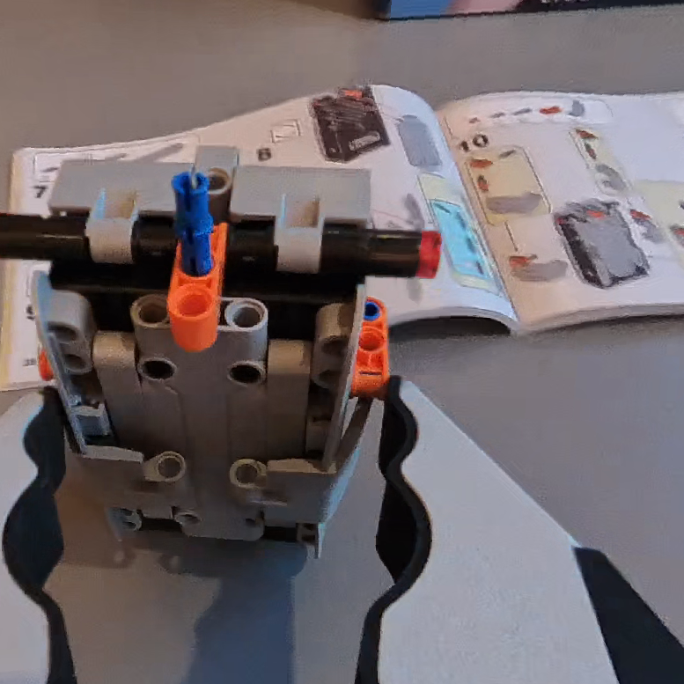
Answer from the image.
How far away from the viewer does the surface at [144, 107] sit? 33.1 cm.
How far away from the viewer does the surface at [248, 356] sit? 12.2 cm.
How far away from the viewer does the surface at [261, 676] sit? 17.8 cm.
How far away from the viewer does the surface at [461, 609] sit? 8.1 cm.
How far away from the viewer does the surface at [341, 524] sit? 21.0 cm.
